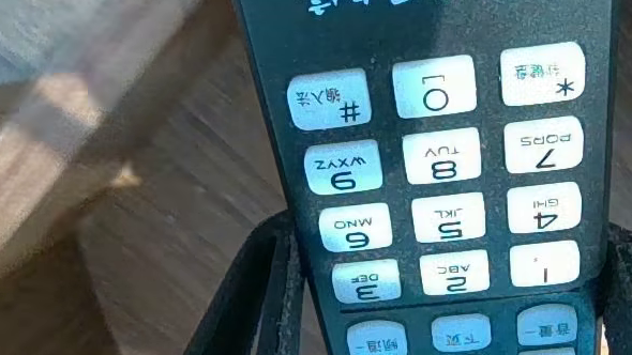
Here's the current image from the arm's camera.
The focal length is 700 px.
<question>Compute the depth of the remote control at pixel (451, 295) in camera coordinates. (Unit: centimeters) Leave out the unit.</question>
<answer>11.1</answer>
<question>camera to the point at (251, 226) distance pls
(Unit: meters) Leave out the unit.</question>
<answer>0.207</answer>
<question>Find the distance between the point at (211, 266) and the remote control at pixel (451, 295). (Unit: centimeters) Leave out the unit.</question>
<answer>11.3</answer>
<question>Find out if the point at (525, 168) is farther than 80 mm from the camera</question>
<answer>Yes</answer>
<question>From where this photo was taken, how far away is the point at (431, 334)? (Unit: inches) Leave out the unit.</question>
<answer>4.5</answer>
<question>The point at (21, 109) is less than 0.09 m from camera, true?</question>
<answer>No</answer>
